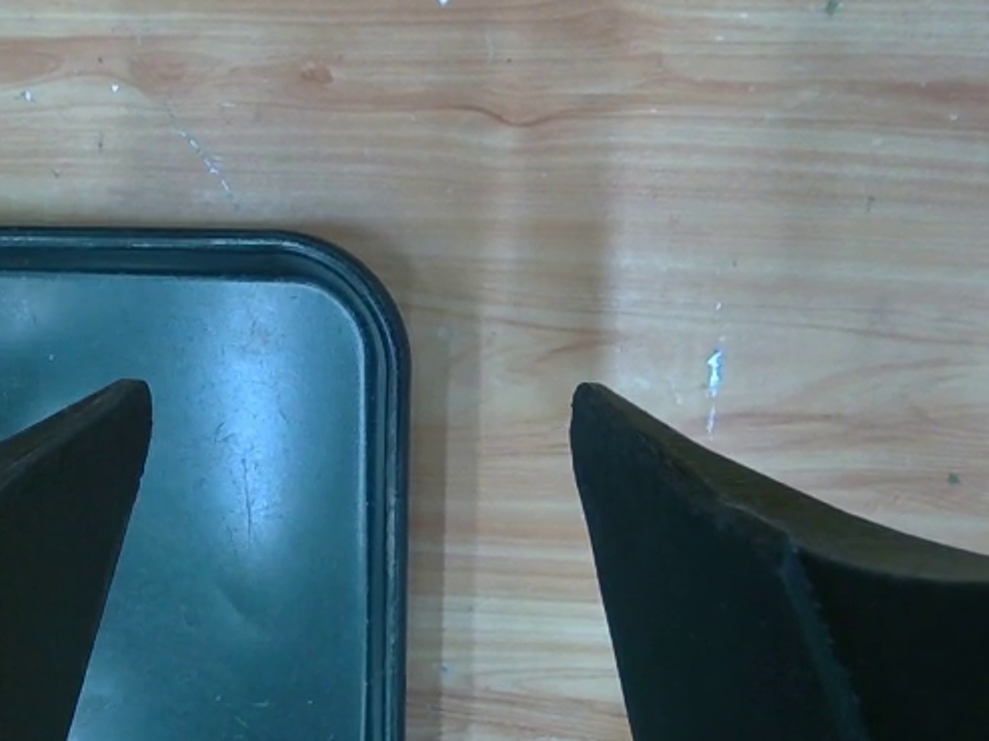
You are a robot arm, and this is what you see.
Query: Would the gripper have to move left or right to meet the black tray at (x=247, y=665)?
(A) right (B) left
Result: B
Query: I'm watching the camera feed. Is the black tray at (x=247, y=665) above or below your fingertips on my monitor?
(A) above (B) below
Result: B
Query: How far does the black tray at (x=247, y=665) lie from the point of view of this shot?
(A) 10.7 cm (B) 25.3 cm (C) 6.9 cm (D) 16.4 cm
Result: B
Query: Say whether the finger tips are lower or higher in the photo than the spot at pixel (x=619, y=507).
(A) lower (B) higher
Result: B
